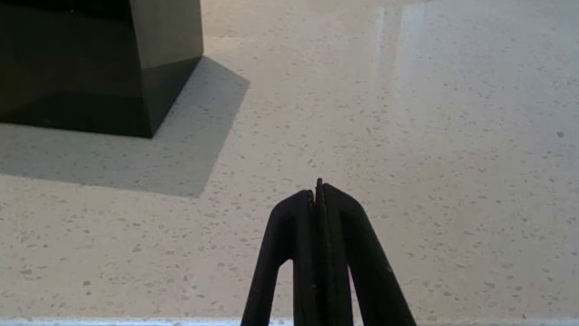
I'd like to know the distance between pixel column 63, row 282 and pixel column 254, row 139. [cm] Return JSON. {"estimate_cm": 16.0}
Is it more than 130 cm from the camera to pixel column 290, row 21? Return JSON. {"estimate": false}
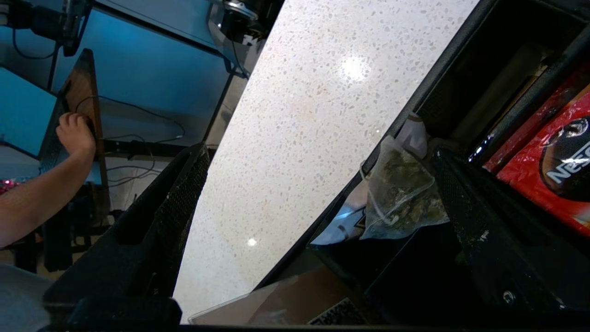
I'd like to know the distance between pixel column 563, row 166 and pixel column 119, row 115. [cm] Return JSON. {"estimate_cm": 172.6}
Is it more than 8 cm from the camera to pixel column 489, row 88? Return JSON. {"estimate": true}
